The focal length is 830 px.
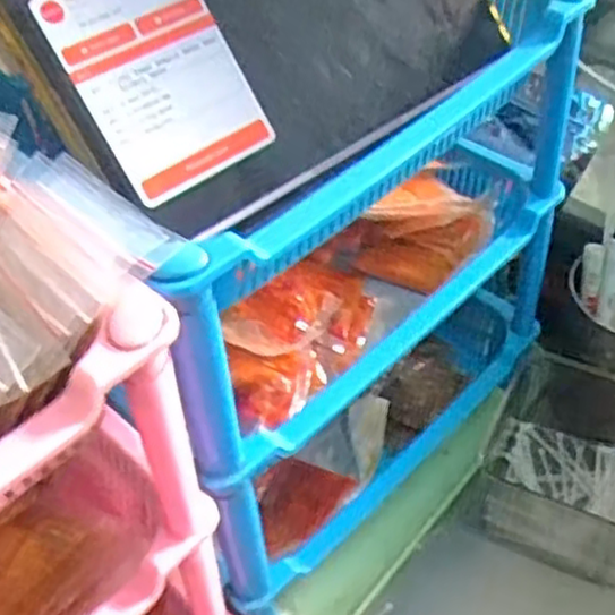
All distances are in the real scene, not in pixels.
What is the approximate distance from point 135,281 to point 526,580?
1.295 feet

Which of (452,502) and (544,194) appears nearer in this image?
(544,194)

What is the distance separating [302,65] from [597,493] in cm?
39.4

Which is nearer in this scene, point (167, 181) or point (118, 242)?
point (118, 242)

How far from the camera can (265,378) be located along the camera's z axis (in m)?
0.473

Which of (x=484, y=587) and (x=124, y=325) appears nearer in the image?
(x=124, y=325)

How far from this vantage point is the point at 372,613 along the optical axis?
0.572 meters

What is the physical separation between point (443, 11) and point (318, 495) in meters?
0.331

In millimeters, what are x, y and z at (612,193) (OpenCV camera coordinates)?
(272, -102, 714)

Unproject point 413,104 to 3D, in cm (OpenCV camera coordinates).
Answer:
(5.8, -11.1, 44.2)

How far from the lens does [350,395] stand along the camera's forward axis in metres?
0.465

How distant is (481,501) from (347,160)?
0.307 meters

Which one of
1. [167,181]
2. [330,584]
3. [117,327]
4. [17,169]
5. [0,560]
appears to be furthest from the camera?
[330,584]

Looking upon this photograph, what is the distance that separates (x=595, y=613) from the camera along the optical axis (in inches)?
21.78

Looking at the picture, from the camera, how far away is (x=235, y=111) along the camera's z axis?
0.393m

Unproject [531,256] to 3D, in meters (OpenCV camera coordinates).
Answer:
(0.171, -0.039, 0.617)

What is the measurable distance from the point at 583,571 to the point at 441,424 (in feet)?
0.455

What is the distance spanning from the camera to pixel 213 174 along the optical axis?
1.271 feet

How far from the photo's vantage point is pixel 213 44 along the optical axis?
15.28 inches

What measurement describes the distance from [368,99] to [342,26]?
0.040 meters

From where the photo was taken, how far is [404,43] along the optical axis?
437 millimetres

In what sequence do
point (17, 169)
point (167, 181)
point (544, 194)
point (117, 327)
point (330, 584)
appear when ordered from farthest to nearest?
point (330, 584) → point (544, 194) → point (167, 181) → point (17, 169) → point (117, 327)

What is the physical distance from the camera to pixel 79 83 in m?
0.362
